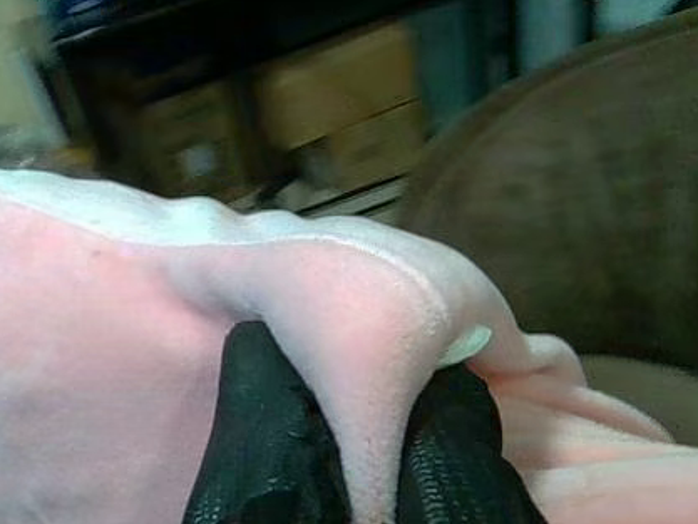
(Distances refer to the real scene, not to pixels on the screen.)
point (546, 195) / point (176, 330) distance:
666 mm
closest to lens, point (176, 330) or point (546, 195):
point (176, 330)
depth of point (518, 374):
112 mm
point (420, 414) camera distance:
68 mm
point (64, 439) depth (from camera):
114 mm
direct distance point (662, 308)–point (64, 439):
718 mm
direct distance point (518, 374)–point (420, 414):
49 mm
